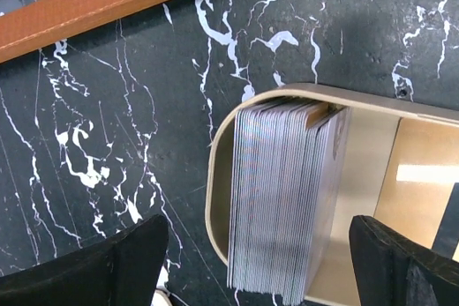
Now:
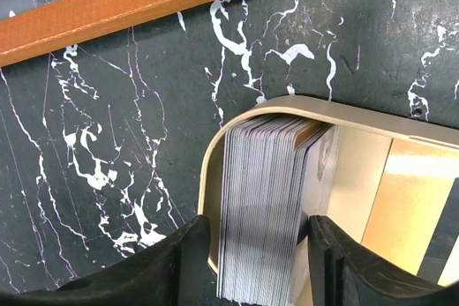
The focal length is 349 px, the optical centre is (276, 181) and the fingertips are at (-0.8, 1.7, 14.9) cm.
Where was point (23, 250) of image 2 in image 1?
[18, 254]
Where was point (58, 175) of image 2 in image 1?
[51, 175]
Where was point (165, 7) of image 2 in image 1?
out of view
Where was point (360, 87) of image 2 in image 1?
[345, 71]
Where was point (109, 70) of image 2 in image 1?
[98, 66]
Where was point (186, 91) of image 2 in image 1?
[175, 83]
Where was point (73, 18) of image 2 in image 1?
[61, 12]
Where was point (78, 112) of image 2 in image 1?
[69, 110]
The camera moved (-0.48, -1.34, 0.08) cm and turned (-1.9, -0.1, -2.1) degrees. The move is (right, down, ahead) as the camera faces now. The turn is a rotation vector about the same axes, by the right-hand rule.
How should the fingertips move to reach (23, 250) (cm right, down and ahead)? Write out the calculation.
In image 1: (18, 254)
Lens distortion: small
Corrected for the turn = (18, 254) rotated by (1.9, 0.1, 2.1) degrees = (18, 233)
Parallax in y = 233 - 250 = -17 px
Pixels from centre = 233 - 181 = 52 px
Depth = (focal length * move down - pixels from centre * move ahead) / parallax = (349 * (-1.34) - 52 * 0.08) / (-17) = (-467.66 - 4.16) / (-17) = -471.82 / (-17) = 27.8 cm
Right of the camera: about -20.5 cm
Down from the camera: about 5.6 cm
Offset = (right, down, depth) - fingertips = (-20.5, 5.6, 27.8) - (-0.8, 1.7, 14.9) = (-19.7, 3.9, 12.9) cm
Between the fingers? no
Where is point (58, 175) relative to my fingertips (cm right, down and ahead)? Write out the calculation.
In image 1: (51, 175)
Lens distortion: small
Corrected for the turn = (51, 175) rotated by (1.9, 0.1, 2.1) degrees = (52, 155)
Parallax in y = 155 - 175 = -20 px
Pixels from centre = 155 - 181 = -26 px
Depth = (focal length * move down - pixels from centre * move ahead) / parallax = (349 * (-1.34) - (-26) * 0.08) / (-20) = (-467.66 - (-2.08)) / (-20) = -465.58 / (-20) = 23.3 cm
Right of the camera: about -14.8 cm
Down from the camera: about -0.4 cm
Offset = (right, down, depth) - fingertips = (-14.8, -0.4, 23.3) - (-0.8, 1.7, 14.9) = (-14.0, -2.1, 8.4) cm
Between the fingers? no
